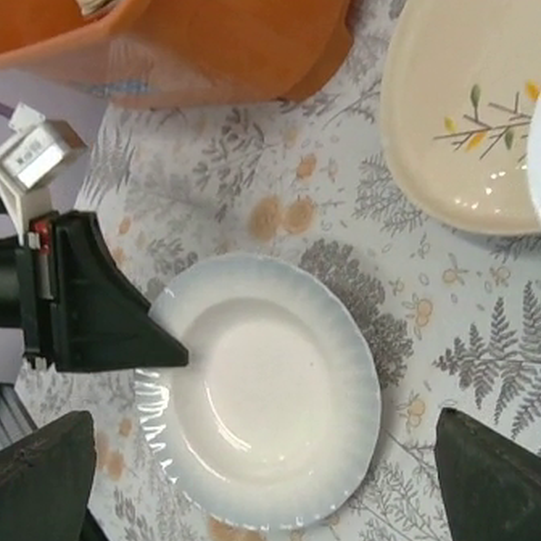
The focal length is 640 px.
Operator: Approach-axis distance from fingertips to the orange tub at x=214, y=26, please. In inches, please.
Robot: The forward distance from the fingertips along the gripper's axis to the orange tub at x=214, y=26 is 13.1 inches.
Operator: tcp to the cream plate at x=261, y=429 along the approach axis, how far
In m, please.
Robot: The approach-axis offset between the TCP and the cream plate at x=261, y=429 is 0.151 meters.
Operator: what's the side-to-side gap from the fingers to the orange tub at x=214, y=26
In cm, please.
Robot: Compared with the fingertips, the orange tub at x=214, y=26 sits off to the side by 3.6 centimeters left.
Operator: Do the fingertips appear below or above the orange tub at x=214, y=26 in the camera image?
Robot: In the camera image, the fingertips are below the orange tub at x=214, y=26.
